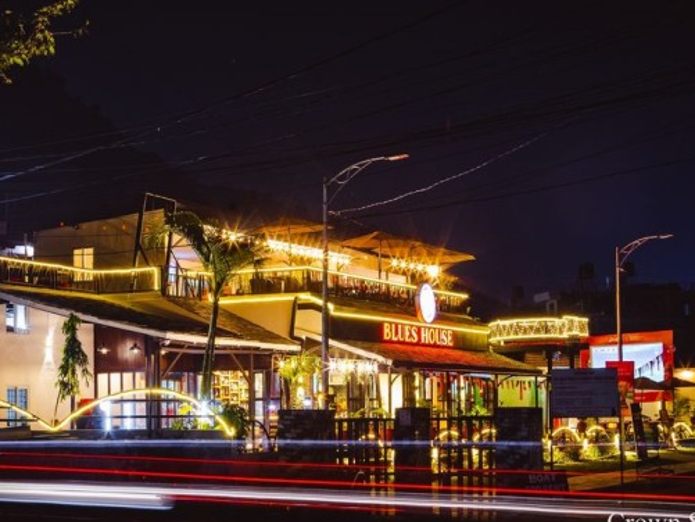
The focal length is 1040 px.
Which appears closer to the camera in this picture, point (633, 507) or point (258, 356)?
point (633, 507)

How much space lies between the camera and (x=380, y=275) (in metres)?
43.9

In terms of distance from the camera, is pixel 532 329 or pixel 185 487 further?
pixel 532 329

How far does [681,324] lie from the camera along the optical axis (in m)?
72.4

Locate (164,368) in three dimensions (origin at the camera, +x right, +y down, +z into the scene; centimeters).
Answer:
(-578, 339, 3253)

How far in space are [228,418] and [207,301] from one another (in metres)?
13.8

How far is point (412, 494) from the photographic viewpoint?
16470 millimetres

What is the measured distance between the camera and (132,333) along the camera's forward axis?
31.2 meters

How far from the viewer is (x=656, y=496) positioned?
1744cm

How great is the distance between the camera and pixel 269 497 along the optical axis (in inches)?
655

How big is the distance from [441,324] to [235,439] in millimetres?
21841

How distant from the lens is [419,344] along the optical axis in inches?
1606

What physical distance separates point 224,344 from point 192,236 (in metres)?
5.05

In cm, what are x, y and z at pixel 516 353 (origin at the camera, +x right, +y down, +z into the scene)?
(924, 504, 5712)

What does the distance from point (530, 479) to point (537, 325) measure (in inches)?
1130

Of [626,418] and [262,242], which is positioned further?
[626,418]

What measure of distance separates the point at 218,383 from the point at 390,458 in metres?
18.3

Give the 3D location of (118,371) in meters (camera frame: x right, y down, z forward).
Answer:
(-7.06, 3.40, 31.73)

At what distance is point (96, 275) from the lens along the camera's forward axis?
35.8m

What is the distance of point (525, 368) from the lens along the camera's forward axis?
44600mm

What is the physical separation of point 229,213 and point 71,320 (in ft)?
39.0

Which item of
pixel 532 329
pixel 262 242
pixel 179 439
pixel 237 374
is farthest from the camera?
pixel 532 329

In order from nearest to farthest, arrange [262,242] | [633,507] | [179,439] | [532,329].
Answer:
[633,507] → [179,439] → [262,242] → [532,329]
